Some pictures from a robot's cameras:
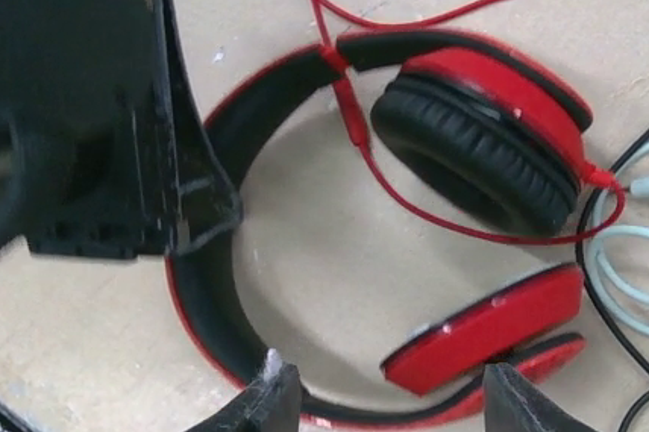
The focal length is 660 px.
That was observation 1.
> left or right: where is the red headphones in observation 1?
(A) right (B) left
A
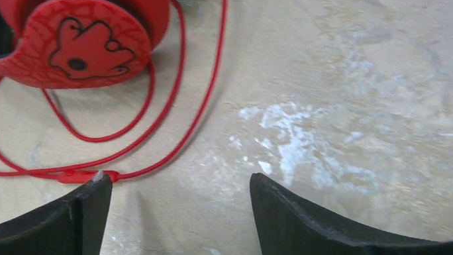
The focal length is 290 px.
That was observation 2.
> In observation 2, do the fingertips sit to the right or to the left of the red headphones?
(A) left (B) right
B
